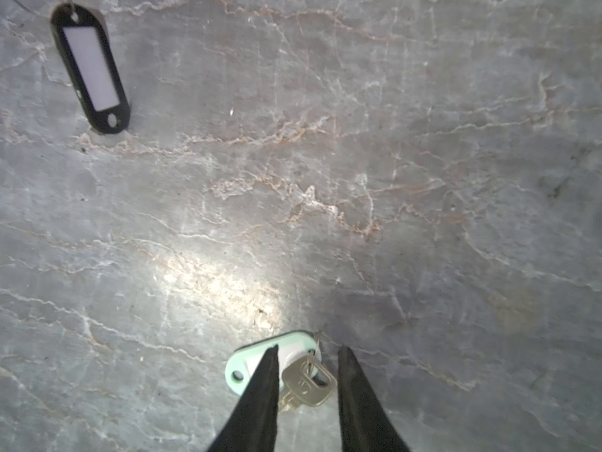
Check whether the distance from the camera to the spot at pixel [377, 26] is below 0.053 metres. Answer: No.
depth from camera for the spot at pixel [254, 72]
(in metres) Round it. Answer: 0.12 metres.
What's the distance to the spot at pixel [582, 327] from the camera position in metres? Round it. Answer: 0.11 metres.
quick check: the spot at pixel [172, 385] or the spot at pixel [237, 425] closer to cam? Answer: The spot at pixel [237, 425].
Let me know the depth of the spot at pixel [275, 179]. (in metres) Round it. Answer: 0.12 metres.
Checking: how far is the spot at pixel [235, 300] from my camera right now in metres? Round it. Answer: 0.13 metres.
